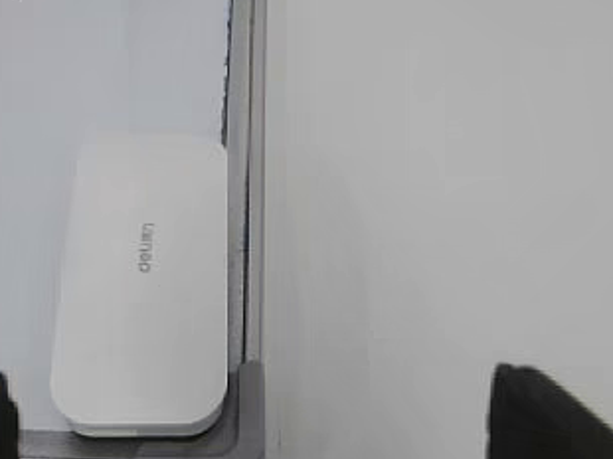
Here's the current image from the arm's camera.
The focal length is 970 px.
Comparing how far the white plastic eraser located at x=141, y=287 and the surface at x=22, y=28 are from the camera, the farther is the surface at x=22, y=28.
